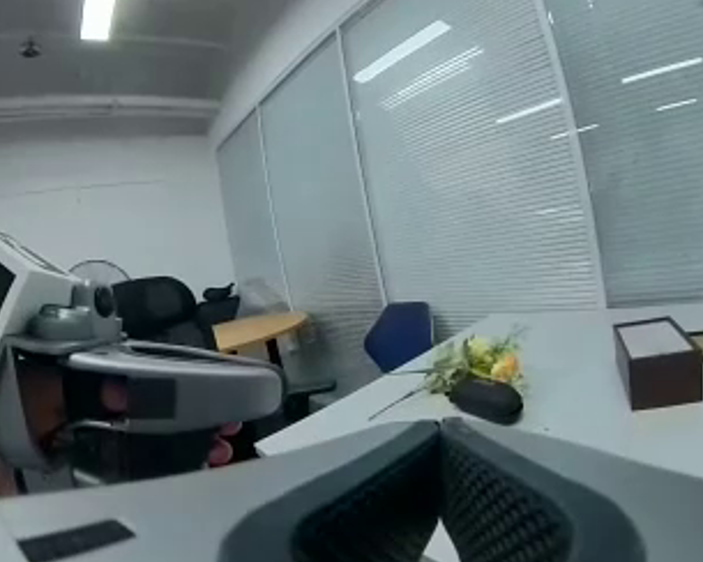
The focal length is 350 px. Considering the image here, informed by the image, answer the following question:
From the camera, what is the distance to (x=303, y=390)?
1.261 meters

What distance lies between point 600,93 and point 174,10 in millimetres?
3522

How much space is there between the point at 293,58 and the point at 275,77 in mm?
281

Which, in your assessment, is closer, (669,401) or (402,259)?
(669,401)

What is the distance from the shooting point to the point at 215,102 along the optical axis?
333.5 centimetres

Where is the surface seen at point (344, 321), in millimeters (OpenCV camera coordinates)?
(-47, 256, 2242)

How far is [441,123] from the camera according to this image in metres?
1.369

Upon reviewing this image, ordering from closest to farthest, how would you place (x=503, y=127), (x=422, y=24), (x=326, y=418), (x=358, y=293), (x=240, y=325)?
(x=326, y=418) < (x=503, y=127) < (x=422, y=24) < (x=358, y=293) < (x=240, y=325)

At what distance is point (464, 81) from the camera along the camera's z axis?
1234mm

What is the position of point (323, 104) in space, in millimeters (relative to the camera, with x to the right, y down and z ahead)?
(-202, -1062, 2006)

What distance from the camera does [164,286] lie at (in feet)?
3.836

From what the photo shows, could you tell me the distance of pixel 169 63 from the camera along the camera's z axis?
3215 millimetres

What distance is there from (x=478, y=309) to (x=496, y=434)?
1400 mm

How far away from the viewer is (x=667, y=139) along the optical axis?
0.717 m

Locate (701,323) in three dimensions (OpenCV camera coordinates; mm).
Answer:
(867, 131, 604)

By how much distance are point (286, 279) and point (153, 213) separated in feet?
5.672

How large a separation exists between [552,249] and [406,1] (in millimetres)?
1366

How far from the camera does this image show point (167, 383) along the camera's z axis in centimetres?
15.7

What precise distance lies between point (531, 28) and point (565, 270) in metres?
0.911

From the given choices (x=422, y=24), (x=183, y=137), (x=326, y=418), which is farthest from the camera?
(x=183, y=137)

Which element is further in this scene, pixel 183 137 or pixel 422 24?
pixel 183 137

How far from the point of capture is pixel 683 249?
2.452 feet

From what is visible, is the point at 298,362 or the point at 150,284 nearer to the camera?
the point at 150,284
